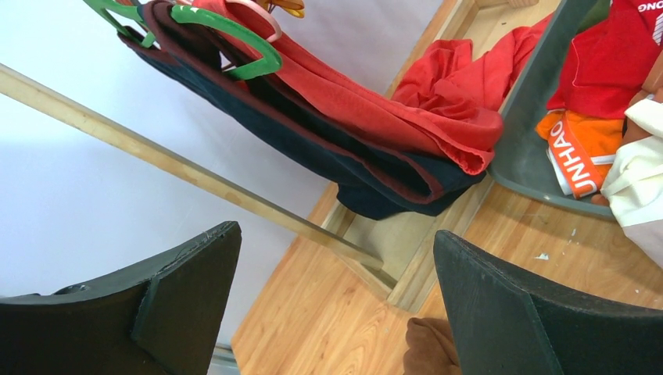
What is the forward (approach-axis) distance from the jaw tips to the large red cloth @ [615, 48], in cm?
Approx. 24.8 cm.
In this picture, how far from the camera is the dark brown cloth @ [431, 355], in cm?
Looks like 37.4 cm.
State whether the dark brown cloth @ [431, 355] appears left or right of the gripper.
Right.
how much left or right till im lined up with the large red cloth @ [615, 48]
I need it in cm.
Maybe 27.5 cm to the right.
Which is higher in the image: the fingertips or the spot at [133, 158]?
The spot at [133, 158] is higher in the image.
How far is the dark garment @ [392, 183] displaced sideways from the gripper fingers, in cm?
Roughly 5.2 cm to the right for the dark garment @ [392, 183].
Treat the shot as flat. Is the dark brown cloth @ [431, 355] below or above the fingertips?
The dark brown cloth @ [431, 355] appears below the fingertips in the shot.
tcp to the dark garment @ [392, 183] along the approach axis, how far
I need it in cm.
That'd be 13.8 cm.
